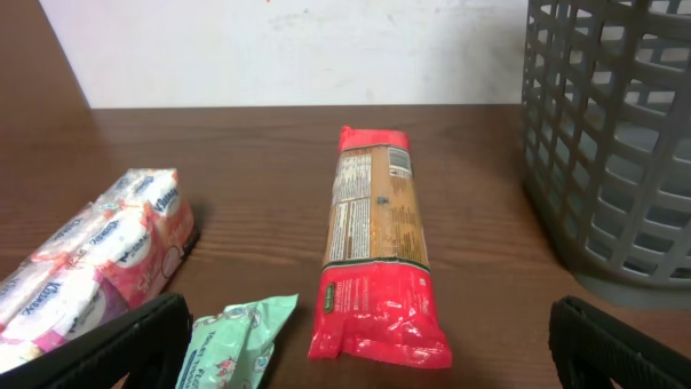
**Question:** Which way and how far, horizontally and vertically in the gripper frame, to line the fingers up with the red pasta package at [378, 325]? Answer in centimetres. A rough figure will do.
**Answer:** Right: 1 cm, down: 12 cm

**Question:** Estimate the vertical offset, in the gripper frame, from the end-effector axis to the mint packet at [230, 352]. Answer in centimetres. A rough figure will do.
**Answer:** Down: 11 cm

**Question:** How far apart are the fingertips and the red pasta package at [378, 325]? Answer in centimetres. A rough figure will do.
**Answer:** 16 cm

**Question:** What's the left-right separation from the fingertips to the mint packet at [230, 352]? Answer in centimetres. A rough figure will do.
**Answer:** Left: 8 cm

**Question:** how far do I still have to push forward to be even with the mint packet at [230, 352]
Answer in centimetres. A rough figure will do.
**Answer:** 7 cm

